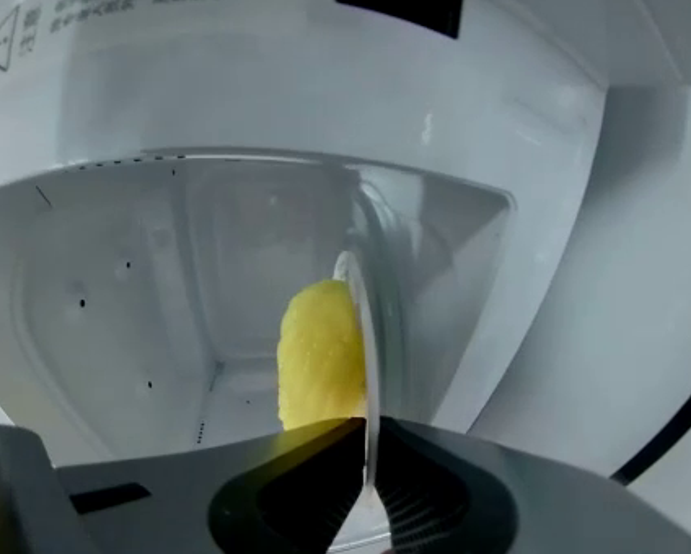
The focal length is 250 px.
Question: Which is further into the scene, pixel (220,346) or pixel (219,424)?
(1) pixel (219,424) (2) pixel (220,346)
Answer: (2) pixel (220,346)

Question: dist pixel (220,408) to pixel (219,424)?
Answer: 2.6 centimetres

Question: Distance from camera to pixel (224,406): does it exceed 56 centimetres?
(1) Yes (2) No
Answer: (2) No

Question: Q: distance between pixel (224,406) and pixel (220,346)?
(1) 6.5 centimetres (2) 9.4 centimetres
Answer: (2) 9.4 centimetres

Question: does pixel (170,377) exceed 10 centimetres in distance from the camera
(1) Yes (2) No
Answer: (1) Yes

Question: How far into the scene is pixel (220,408), counting from the camera?
(1) 14.7 centimetres (2) 7.2 centimetres (3) 29.9 centimetres (4) 3.5 centimetres
Answer: (3) 29.9 centimetres

